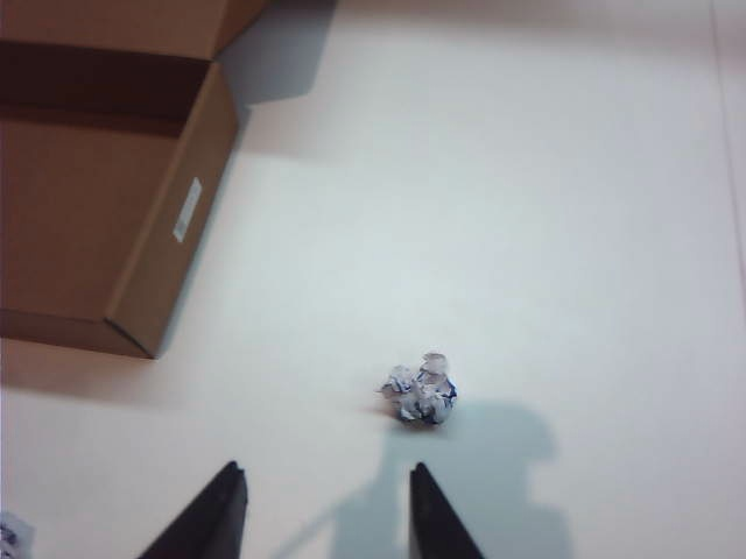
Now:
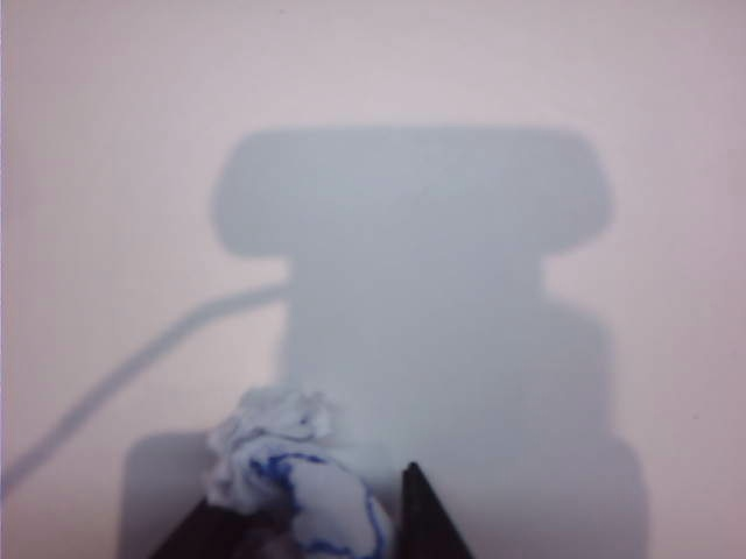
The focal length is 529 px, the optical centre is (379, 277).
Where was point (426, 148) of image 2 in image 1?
[469, 288]
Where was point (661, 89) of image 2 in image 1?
[553, 279]
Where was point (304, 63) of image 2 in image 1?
[429, 257]
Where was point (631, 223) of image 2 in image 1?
[540, 321]
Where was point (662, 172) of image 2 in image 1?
[552, 306]
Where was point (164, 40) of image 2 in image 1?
[383, 245]
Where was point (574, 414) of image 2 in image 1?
[516, 383]
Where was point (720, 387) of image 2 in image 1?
[571, 381]
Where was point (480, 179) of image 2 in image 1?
[487, 300]
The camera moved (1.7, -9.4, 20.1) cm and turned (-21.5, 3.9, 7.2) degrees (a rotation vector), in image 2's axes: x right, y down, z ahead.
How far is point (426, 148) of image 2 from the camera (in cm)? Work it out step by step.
In image 1: (469, 288)
Lens distortion: small
With the camera's turn undone = (469, 288) rotated by (21.5, -3.9, -7.2) degrees = (425, 72)
Disparity in y = 72 - 148 = -76 px
Pixels from centre = 72 - 277 = -205 px
Depth = (focal length * move down - pixels from centre * move ahead) / disparity = (529 * (-9.4) - (-205) * 20.1) / (-76) = (-4972.6 - (-4120.5)) / (-76) = -852.1 / (-76) = 11.2 cm
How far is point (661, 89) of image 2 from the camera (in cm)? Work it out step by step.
In image 1: (553, 279)
Lens distortion: small
With the camera's turn undone = (553, 279) rotated by (21.5, -3.9, -7.2) degrees = (512, 52)
Disparity in x = 512 - 661 = -149 px
Pixels from centre = 512 - 379 = 133 px
Depth = (focal length * move right - pixels from centre * move ahead) / disparity = (529 * 1.7 - 133 * 20.1) / (-149) = (899.3 - 2673.3) / (-149) = -1774 / (-149) = 11.9 cm
